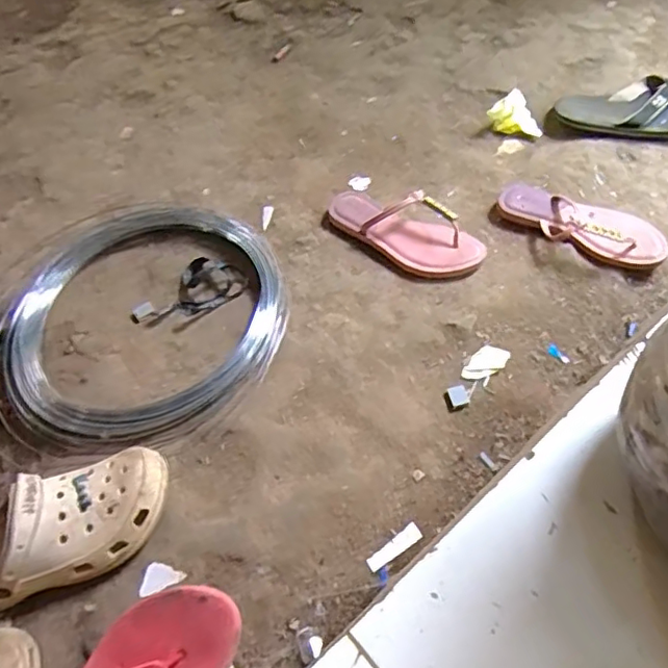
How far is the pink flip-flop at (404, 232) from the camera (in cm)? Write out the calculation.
Edge pixels: (347, 191), (475, 271)
True size ≈ 20.4 cm
Apparent size = sqrt((475 - 347)^2 + (271 - 191)^2) = 151 px
Focal length ≈ 620 px
Distance from the camera = focal length * true size / apparent size = 620 * 20.4 / 151 = 83.8 cm
